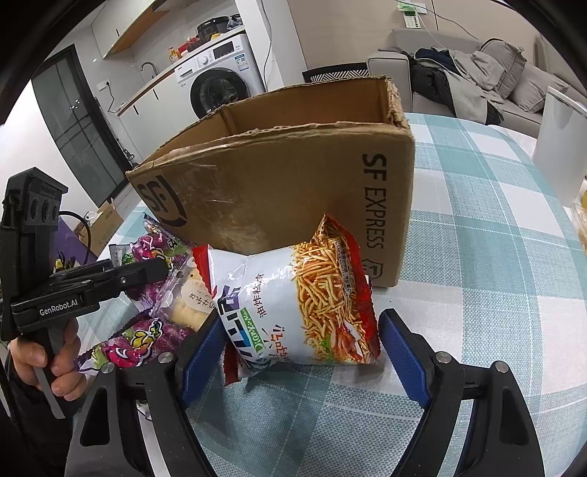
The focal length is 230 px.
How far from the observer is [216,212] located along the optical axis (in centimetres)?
13.5

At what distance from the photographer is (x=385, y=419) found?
9.5 centimetres

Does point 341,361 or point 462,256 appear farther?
point 462,256

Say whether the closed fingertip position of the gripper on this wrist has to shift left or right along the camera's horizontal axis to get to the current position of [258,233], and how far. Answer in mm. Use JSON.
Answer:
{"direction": "left", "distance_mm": 30}

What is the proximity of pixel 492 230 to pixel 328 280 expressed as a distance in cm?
17.5

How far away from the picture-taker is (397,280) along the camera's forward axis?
0.142 metres

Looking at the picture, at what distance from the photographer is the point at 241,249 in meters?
0.164

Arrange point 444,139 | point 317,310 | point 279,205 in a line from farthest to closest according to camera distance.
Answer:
point 444,139 > point 279,205 > point 317,310

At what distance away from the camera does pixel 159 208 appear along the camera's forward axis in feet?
0.514

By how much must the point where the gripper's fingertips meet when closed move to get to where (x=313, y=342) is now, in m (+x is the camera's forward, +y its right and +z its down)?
(-0.037, 0.003, 0.002)

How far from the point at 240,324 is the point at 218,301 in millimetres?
17

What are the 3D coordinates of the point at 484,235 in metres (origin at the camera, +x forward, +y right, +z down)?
(0.151, 0.160, -0.017)

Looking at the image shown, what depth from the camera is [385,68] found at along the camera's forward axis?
867mm

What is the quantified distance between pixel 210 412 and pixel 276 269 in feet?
0.373

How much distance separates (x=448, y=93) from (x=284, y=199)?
3.717 ft

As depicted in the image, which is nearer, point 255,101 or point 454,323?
point 454,323

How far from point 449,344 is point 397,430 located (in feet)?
0.202

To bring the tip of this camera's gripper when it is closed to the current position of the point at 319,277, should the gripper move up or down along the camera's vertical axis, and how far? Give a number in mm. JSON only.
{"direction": "up", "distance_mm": 27}

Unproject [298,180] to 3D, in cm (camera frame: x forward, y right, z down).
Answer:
(9.6, -0.3, -3.3)

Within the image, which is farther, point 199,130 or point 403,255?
point 199,130

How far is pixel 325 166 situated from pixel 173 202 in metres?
0.118

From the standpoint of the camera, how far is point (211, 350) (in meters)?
0.085

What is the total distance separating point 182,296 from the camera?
14.0 centimetres

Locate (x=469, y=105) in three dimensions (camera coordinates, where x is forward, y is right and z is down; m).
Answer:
(0.646, 0.758, -0.681)

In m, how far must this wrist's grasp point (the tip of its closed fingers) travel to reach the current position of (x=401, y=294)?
0.068

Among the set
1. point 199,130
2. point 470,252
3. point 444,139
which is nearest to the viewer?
point 470,252

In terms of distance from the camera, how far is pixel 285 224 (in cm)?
12.3
